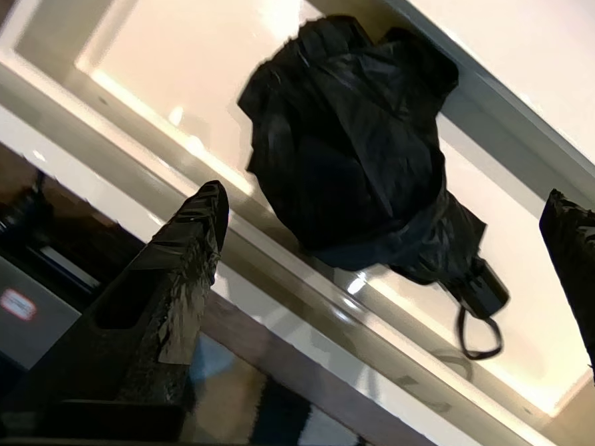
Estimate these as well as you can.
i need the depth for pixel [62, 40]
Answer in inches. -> 13.5 in
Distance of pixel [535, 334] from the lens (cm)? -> 37.1 cm
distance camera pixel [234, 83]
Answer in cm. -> 35.3 cm
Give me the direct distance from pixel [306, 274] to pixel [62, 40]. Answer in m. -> 0.255 m
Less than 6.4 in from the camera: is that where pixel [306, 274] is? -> No
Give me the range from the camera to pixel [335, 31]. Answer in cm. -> 28.3 cm
